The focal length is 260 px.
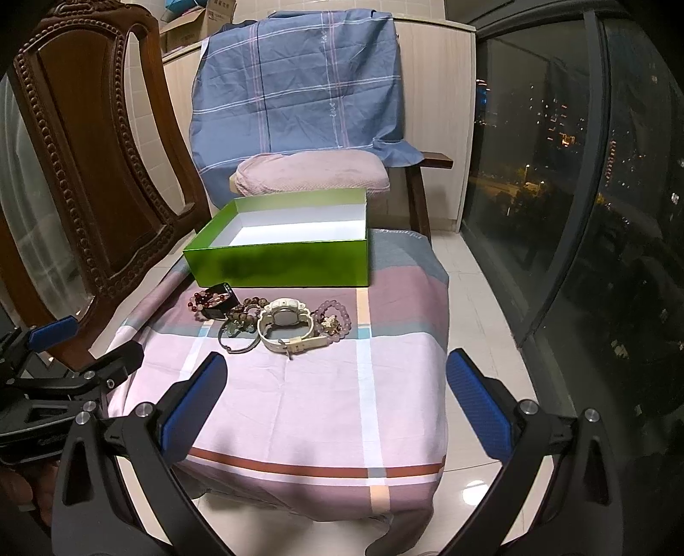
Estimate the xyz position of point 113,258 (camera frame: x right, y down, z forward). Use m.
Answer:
(-0.310, -0.027, 0.263)

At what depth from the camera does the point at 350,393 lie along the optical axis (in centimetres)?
23.6

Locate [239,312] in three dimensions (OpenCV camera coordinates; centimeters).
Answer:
(-13.1, 4.6, 33.0)

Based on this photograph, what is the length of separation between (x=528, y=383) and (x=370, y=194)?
73.3cm

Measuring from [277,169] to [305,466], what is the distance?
62.3 centimetres

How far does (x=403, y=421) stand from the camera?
0.207 metres

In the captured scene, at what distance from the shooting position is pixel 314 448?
0.192 metres

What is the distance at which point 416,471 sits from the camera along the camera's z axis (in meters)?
0.167

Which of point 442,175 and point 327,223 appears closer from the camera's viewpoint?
point 327,223

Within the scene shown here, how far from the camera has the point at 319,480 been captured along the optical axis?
6.61 inches

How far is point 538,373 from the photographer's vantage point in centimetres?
59.1

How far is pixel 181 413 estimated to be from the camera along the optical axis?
0.215 ft

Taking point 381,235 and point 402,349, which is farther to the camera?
point 381,235

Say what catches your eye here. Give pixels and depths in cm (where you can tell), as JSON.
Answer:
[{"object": "carved wooden chair", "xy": [85, 171]}, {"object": "brown bead bracelet", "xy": [246, 312]}, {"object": "cloth-covered table", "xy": [320, 385], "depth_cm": 24.6}, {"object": "silver bangle", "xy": [237, 340]}, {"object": "blue plaid cloth", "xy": [299, 86], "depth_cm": 88.8}, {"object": "pale purple bead bracelet", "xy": [333, 321]}]

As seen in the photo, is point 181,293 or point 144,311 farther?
point 181,293

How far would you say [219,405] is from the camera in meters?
0.227

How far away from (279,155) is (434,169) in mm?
752

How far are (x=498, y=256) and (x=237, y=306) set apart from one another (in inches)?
40.18
